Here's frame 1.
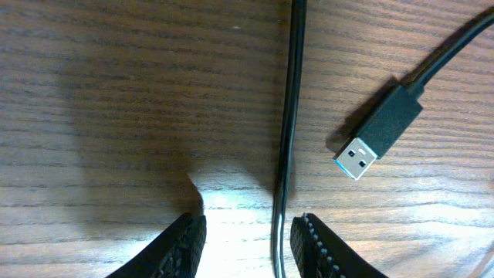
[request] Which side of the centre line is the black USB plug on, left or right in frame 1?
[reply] right
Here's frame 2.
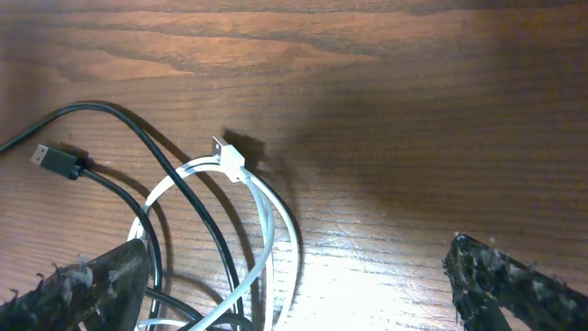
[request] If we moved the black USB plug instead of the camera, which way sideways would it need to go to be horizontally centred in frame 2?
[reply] right
